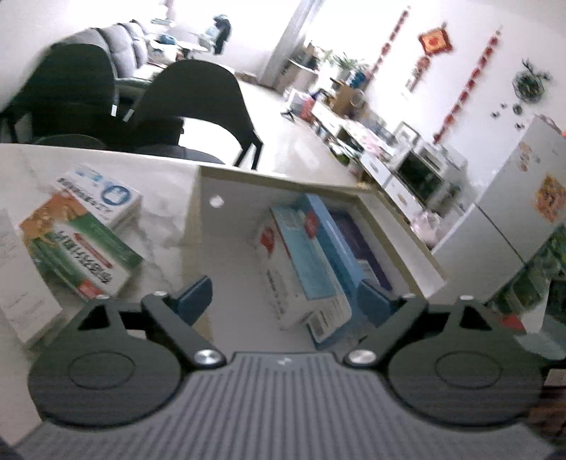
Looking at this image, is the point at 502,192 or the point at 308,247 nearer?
the point at 308,247

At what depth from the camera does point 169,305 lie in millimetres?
90

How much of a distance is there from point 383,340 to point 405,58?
3084 millimetres

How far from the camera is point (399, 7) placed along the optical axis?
2210 mm

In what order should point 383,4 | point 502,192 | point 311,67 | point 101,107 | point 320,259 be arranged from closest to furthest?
point 320,259 → point 101,107 → point 502,192 → point 383,4 → point 311,67

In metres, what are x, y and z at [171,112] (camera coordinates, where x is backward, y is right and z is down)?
(-0.797, -0.389, -0.374)

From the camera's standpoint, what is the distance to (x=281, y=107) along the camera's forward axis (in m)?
3.641

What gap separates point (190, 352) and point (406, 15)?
3.538 metres

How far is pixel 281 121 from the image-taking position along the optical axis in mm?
3116

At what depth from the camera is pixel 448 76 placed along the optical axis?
180.4cm

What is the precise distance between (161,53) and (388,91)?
2.412 m

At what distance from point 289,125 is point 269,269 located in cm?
310.9

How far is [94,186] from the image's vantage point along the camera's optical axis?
0.267 meters

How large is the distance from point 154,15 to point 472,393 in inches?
163.21

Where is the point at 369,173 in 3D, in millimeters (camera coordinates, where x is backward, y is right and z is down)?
(-2260, 757, -425)

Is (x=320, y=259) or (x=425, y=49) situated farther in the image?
(x=425, y=49)

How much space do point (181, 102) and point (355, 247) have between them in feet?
2.628

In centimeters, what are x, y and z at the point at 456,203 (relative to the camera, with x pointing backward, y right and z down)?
(-169.1, 129.7, -13.0)

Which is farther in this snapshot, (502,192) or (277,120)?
(277,120)

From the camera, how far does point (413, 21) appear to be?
2.075 metres

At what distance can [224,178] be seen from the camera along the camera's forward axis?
0.280 metres

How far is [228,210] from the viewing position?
0.311m

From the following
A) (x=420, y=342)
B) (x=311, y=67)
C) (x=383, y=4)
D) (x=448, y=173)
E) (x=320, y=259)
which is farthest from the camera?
(x=311, y=67)
